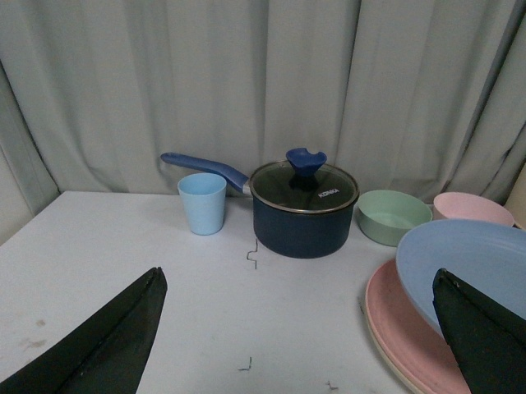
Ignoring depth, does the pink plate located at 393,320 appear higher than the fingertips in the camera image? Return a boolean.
false
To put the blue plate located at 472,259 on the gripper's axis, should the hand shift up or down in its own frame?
down
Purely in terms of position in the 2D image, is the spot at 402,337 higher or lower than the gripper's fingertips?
lower
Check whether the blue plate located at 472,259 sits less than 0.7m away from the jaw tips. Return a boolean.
true
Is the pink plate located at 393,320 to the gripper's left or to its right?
right
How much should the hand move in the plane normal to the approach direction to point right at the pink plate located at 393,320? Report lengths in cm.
right by 14.5 and down by 24.5
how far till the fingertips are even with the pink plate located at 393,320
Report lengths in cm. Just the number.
18.6
